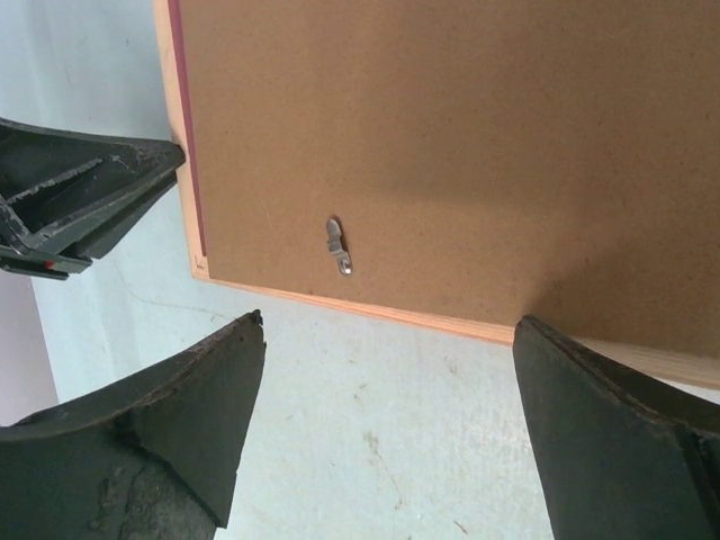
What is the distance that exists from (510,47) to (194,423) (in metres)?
0.127

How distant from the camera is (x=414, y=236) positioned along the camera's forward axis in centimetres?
17.2

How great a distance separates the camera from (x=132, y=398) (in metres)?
0.087

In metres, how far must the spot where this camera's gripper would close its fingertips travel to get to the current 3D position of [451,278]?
0.031

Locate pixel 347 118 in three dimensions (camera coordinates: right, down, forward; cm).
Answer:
(-0.5, -5.7, 18.3)

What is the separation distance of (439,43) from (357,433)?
185 millimetres

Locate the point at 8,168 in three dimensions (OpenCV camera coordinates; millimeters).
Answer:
(-174, -51, 252)

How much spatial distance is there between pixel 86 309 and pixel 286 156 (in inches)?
13.81

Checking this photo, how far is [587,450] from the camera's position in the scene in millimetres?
92

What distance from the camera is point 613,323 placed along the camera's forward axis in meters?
0.132

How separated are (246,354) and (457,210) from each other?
8.0 centimetres

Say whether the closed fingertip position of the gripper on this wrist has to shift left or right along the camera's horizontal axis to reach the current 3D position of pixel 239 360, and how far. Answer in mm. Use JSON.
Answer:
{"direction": "left", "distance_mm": 39}

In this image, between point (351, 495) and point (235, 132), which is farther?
point (351, 495)

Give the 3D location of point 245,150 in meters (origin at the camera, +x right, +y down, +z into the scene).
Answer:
(-0.052, -0.055, 0.228)

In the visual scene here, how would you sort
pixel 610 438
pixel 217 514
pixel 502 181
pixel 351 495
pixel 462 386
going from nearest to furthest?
pixel 610 438 < pixel 217 514 < pixel 502 181 < pixel 462 386 < pixel 351 495

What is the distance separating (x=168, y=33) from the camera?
25.0 centimetres

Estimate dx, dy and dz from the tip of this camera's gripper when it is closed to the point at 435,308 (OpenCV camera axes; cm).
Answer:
(1.9, -0.3, 2.4)

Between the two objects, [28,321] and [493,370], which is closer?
[493,370]

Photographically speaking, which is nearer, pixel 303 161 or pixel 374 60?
pixel 374 60

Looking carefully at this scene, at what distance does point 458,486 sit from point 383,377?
58 millimetres

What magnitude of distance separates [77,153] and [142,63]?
8.8cm

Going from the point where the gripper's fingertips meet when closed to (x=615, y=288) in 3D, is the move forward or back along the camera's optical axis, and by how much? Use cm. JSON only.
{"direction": "back", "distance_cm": 2.0}

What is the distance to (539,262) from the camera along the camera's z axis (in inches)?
5.60

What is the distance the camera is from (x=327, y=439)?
266 mm

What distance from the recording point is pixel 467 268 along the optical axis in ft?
0.525

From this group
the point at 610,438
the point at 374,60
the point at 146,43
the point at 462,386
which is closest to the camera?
the point at 610,438

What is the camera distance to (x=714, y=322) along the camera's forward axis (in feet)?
0.377
